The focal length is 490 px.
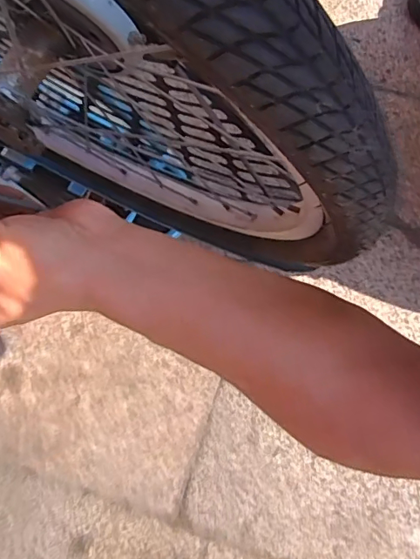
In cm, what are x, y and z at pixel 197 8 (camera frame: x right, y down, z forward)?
(-0.3, -6.7, 11.0)

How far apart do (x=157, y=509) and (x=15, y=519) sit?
6.16 inches

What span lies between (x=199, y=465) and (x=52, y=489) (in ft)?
0.541

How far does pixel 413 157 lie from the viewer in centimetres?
62.8

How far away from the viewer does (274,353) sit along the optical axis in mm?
283

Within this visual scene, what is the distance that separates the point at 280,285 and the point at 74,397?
42.8 centimetres

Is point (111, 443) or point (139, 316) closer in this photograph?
point (139, 316)

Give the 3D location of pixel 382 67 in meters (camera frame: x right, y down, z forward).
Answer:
(0.255, -0.315, 0.649)

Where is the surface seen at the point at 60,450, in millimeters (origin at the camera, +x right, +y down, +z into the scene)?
(-163, 181, 657)

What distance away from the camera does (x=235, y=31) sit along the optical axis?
0.378ft

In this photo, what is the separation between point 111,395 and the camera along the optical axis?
2.155ft

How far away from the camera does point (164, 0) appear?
10.8 cm

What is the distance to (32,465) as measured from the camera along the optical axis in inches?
26.03

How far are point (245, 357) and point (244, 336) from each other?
0.012 metres

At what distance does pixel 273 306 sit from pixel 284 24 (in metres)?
0.190

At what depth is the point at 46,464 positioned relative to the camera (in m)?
0.659

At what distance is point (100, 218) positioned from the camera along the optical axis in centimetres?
29.6

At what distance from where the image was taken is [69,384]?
66.8 centimetres

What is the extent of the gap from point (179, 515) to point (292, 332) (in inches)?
16.46
